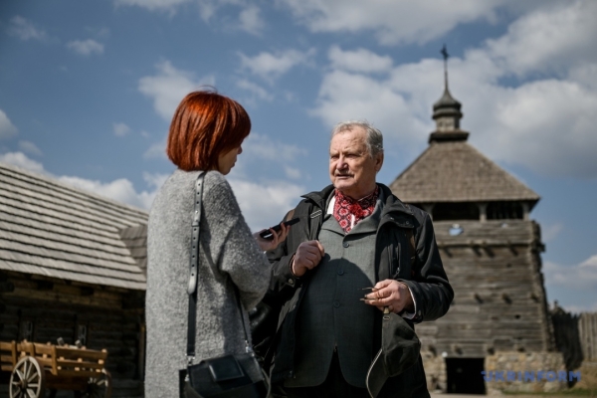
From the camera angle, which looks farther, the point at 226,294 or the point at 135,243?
the point at 135,243

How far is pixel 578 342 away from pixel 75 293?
60.0ft

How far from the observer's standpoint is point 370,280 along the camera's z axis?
120 inches

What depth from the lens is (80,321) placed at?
12.3 metres

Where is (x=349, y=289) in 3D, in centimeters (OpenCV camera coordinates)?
(23, 41, 305)

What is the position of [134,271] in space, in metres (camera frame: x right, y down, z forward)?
(-3.40, 1.50, 13.86)

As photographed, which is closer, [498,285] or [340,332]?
[340,332]

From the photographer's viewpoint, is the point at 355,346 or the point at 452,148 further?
the point at 452,148

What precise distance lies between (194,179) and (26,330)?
10102 millimetres

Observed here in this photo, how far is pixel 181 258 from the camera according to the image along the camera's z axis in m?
2.22

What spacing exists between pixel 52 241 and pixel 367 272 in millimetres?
10081

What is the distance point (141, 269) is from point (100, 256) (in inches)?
45.7

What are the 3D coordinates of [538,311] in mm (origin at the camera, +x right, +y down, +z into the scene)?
(8111, 3812, 22531)

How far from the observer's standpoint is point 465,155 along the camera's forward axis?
25.5 metres

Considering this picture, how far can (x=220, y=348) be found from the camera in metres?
2.16

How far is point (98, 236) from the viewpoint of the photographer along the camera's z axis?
1412 centimetres

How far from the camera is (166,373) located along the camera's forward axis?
217cm

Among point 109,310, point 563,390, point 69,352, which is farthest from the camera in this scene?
point 563,390

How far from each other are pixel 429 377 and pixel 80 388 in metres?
15.7

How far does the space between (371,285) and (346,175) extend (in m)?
0.55

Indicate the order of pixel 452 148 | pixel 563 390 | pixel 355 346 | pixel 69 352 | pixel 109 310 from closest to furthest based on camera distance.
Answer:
pixel 355 346
pixel 69 352
pixel 109 310
pixel 563 390
pixel 452 148

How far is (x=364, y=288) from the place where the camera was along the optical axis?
9.93 ft

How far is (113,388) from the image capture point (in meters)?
12.3
